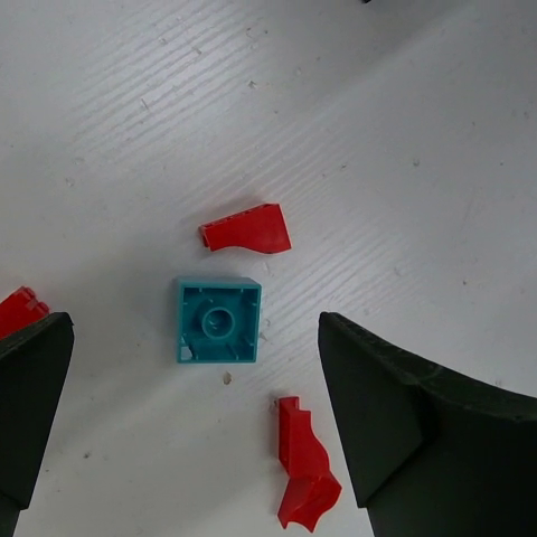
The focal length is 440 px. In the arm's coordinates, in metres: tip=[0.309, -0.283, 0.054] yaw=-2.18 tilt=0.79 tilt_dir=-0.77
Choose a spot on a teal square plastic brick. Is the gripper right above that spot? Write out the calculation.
Teal square plastic brick: at (219, 308)
Where the gripper would land: (185, 310)
Gap right in the image ≈ 0.012 m
Gap up in the image ≈ 0.001 m
Image right, in the arm's axes = (cos(yaw), sin(yaw)) = (cos(-2.18), sin(-2.18)) = (-0.572, -0.820)
Image up, in the arm's axes = (-sin(yaw), cos(yaw)) = (0.820, -0.572)
Move = gap right × image right + gap up × image up = 0.012 × (-0.572, -0.820) + 0.001 × (0.820, -0.572) = (-0.006, -0.010) m
Goal = tip + move = (0.309, -0.283) + (-0.006, -0.010) = (0.303, -0.293) m
Distance to move = √((-0.006)² + (-0.010)²) = 0.012 m
Lined up (within 0.02 m)? 0.012 < 0.02, so yes
